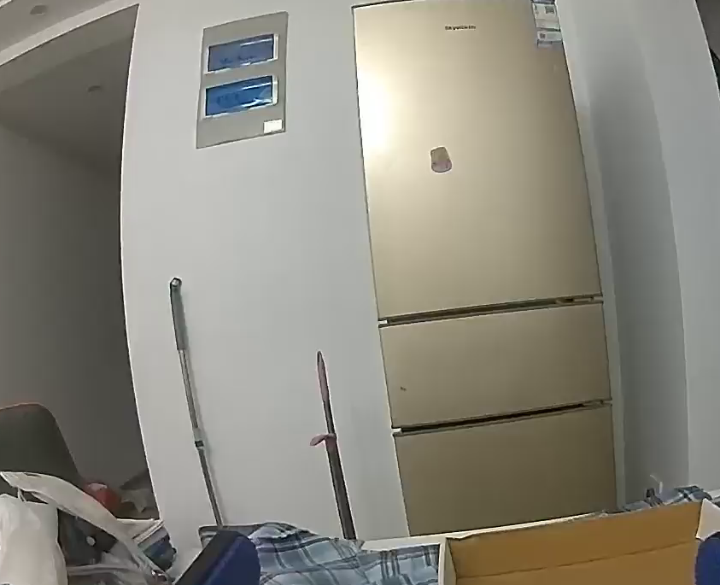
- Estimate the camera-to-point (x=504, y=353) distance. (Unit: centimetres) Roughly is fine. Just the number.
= 114
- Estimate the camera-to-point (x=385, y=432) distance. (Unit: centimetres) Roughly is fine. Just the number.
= 165
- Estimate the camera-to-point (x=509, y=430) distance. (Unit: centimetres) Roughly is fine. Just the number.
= 113
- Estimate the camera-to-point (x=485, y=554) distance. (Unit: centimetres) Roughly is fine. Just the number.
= 38
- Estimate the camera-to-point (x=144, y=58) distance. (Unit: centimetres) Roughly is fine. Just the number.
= 182
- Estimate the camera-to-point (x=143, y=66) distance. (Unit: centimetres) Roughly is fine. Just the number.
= 182
